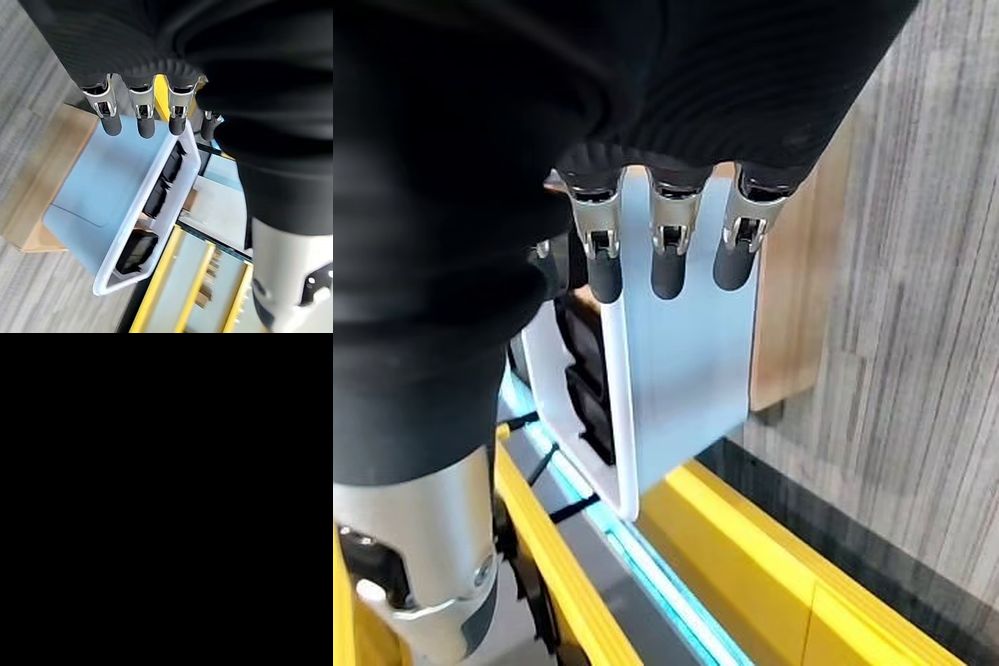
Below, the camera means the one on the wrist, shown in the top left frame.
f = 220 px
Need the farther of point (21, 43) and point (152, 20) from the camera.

The more distant is point (21, 43).

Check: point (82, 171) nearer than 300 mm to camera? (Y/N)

N

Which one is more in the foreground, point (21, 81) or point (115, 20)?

Point (115, 20).

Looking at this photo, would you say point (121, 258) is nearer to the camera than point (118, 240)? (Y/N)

N

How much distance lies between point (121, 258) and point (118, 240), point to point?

Straight line: 113 mm.

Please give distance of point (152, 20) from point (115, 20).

Around 11 mm.

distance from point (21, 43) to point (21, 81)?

I get 90 mm.

